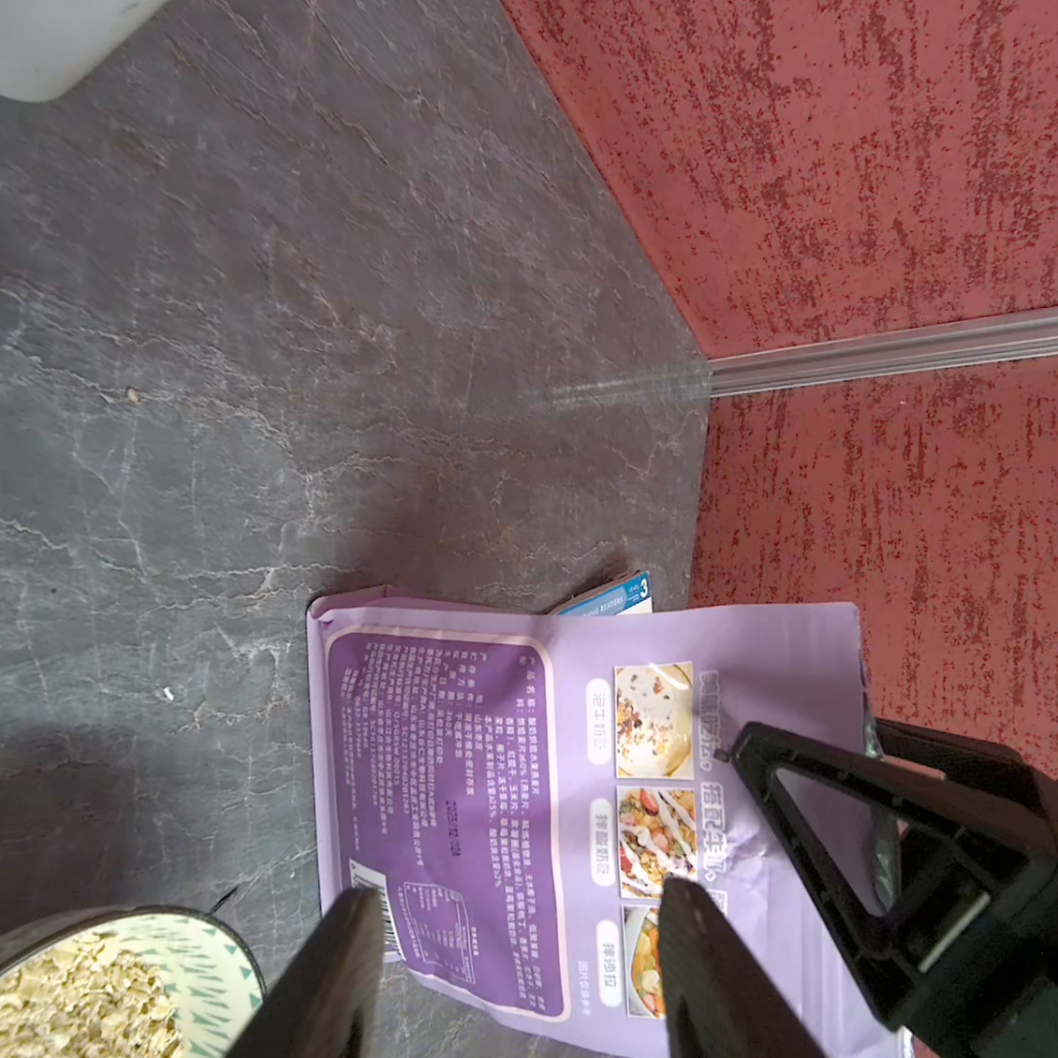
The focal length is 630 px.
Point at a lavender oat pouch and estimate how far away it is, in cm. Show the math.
Pixel: (504, 778)
Endpoints: (604, 1051), (619, 616)
Span in the image = sqrt((619 - 604)^2 + (1051 - 616)^2) = 435 px
Real span: about 15.1 cm
Distance = focal length * real span / span in the image = 630 * 15.1 / 435 = 21.9 cm
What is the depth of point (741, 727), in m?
0.211
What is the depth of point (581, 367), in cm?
49.5
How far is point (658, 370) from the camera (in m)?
0.623
